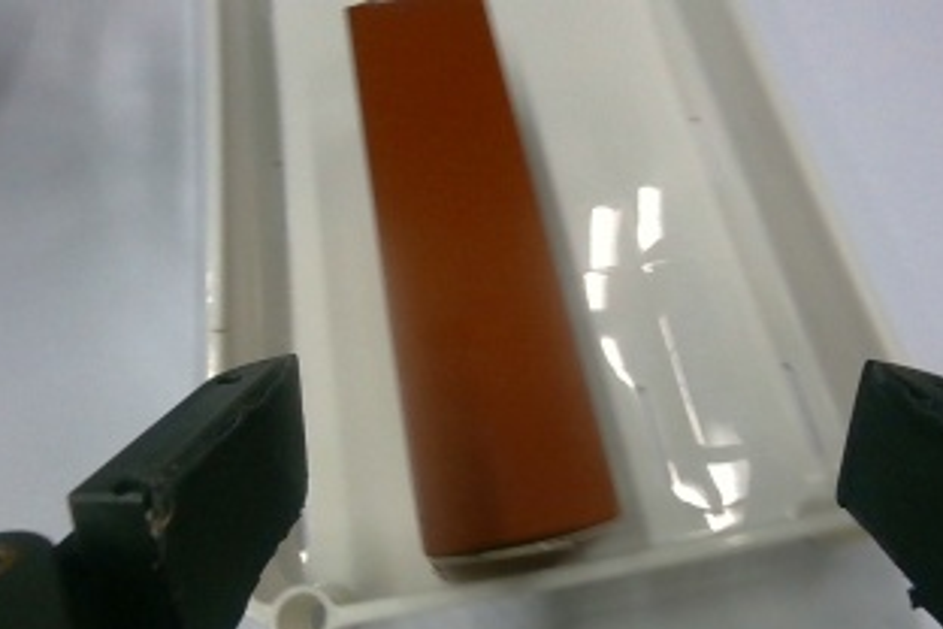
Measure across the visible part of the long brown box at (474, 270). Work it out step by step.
Physical size ≈ 4.6 cm
Edges: (387, 285), (551, 258)
Size in the image = √((551 - 387)² + (285 - 258)²) = 166 px
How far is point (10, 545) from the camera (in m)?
0.062
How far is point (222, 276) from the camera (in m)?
0.200
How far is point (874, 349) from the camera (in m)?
0.205
